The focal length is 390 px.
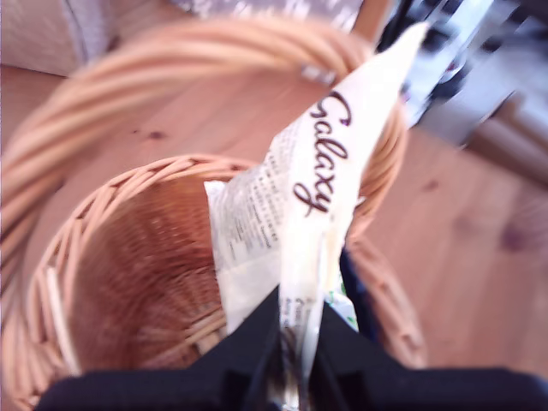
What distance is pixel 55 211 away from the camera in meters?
0.346

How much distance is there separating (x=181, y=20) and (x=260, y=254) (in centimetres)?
50.4

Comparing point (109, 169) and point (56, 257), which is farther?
point (109, 169)

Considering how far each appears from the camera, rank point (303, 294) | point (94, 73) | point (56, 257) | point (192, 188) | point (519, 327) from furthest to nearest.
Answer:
point (519, 327) → point (192, 188) → point (56, 257) → point (94, 73) → point (303, 294)

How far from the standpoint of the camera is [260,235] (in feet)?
0.458

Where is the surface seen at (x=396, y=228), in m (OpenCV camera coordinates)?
(0.116, 0.018, 0.387)

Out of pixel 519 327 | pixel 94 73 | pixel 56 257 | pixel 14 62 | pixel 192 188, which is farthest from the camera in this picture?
pixel 14 62

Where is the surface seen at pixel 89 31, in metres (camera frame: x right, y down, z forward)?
(-0.206, -0.193, 0.420)

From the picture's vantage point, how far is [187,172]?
24.9cm

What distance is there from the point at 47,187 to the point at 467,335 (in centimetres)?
33.1

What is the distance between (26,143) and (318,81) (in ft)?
1.321

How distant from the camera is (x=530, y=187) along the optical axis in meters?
0.449

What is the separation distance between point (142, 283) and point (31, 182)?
0.500 feet

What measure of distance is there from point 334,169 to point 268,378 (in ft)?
0.181

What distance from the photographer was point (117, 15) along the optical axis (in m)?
0.526

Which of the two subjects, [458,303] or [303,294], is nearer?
[303,294]

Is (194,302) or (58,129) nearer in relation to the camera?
(58,129)

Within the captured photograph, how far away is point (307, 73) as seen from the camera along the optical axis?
0.508m

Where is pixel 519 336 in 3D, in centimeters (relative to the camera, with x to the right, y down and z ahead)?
(21.0, 11.0, 34.1)

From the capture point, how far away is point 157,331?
0.295 metres

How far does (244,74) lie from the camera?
0.492m

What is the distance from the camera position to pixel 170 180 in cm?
24.7

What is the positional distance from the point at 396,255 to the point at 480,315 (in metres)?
0.087
